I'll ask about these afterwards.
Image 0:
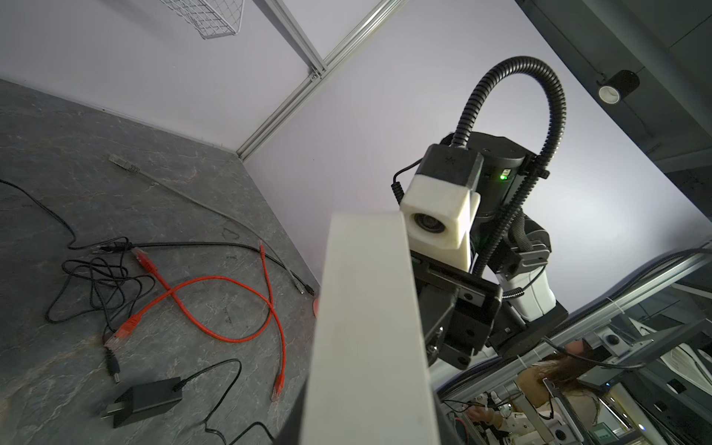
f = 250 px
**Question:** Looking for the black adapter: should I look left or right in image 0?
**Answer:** left

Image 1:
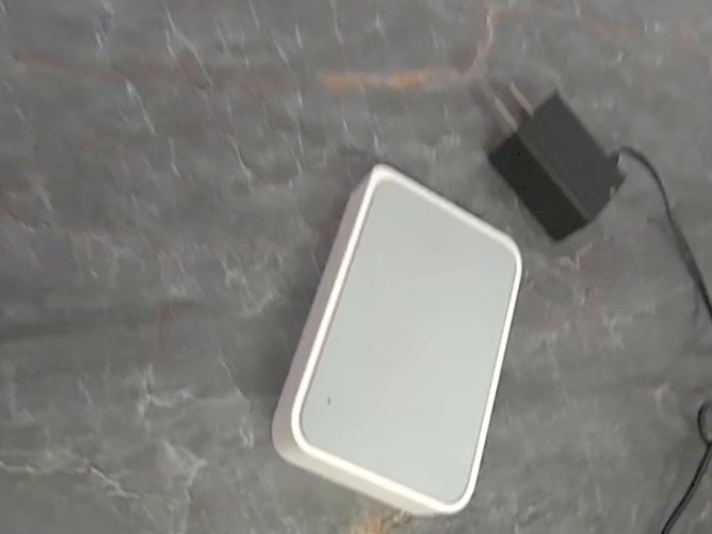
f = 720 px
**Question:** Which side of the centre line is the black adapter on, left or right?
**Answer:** right

